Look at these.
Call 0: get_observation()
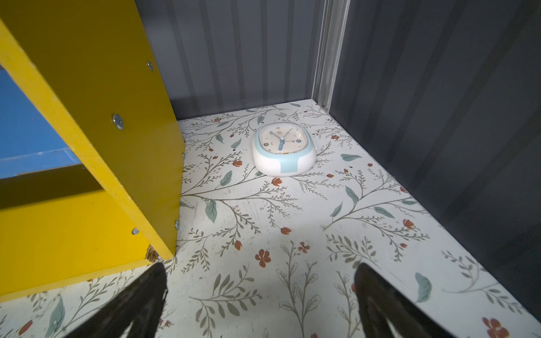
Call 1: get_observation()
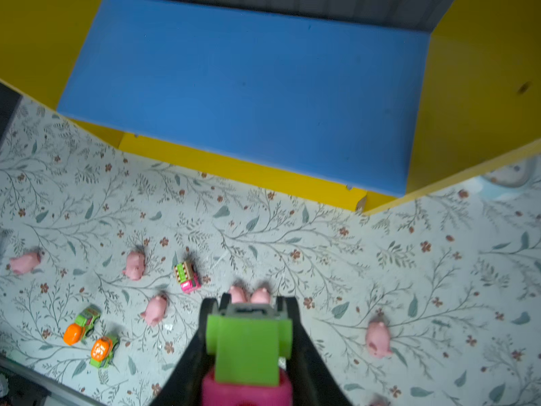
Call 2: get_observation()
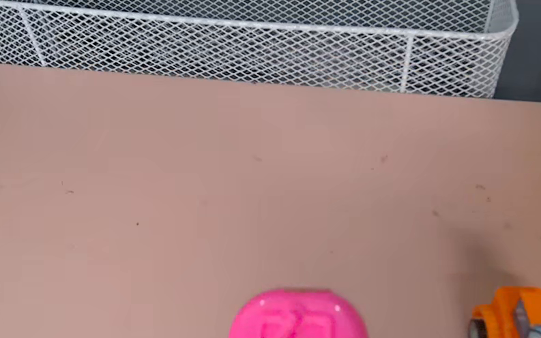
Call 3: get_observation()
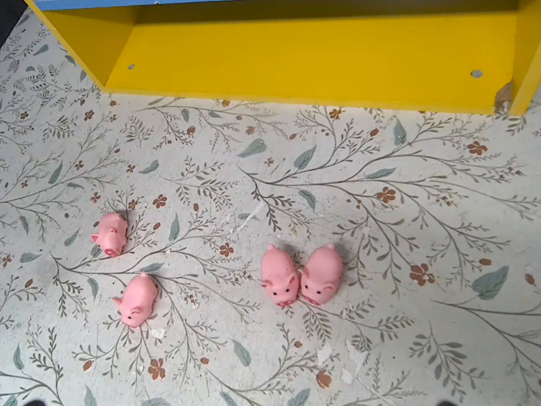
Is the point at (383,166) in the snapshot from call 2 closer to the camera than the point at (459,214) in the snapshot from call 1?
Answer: Yes.
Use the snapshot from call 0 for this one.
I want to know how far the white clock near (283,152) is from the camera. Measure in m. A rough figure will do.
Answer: 0.28
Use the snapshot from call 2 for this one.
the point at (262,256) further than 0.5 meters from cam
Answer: No.
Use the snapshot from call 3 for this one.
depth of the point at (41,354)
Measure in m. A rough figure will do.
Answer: 0.38
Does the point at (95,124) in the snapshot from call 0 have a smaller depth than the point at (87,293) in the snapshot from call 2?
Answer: Yes.
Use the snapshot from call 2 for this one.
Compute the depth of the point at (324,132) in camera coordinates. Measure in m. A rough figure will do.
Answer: 0.28
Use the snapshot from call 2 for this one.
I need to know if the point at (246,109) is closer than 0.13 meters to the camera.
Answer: No.
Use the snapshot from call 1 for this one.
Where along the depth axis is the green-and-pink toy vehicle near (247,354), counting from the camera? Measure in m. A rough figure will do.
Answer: 0.06
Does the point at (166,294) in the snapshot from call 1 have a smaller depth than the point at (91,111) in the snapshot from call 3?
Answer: Yes.
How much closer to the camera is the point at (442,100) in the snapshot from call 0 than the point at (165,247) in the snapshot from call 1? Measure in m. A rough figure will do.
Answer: 0.17
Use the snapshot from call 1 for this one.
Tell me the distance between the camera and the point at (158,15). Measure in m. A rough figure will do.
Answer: 0.33
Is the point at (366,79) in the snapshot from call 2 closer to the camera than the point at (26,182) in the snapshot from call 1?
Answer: Yes.
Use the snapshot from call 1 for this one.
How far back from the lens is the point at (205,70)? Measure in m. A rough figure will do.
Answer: 0.31
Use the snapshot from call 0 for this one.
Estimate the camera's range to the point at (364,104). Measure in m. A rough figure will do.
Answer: 0.37
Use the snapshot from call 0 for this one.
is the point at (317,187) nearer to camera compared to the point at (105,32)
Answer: No.
